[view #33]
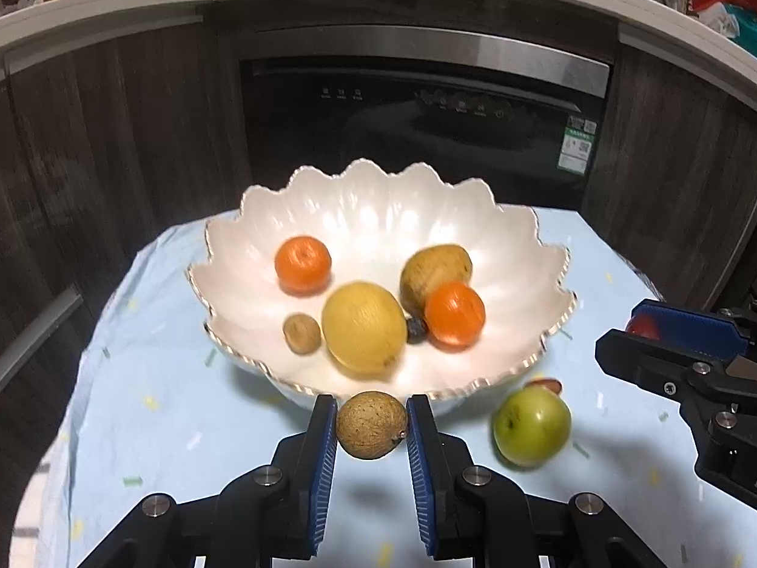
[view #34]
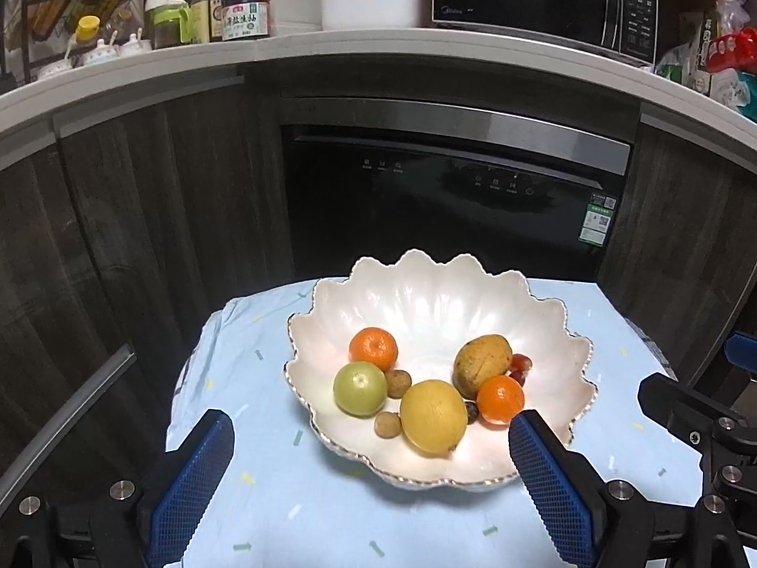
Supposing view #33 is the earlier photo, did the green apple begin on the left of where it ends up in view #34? no
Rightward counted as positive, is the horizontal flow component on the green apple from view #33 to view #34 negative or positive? negative
